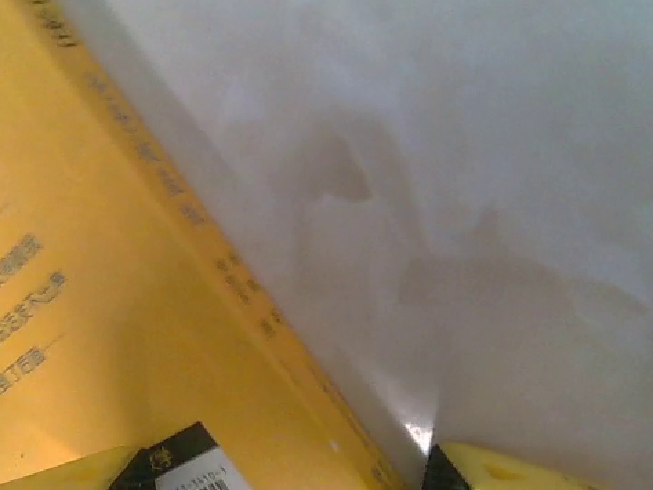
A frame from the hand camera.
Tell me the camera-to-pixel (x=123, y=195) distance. 0.083m
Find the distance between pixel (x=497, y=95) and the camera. 0.074m
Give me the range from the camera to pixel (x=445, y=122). 0.077m
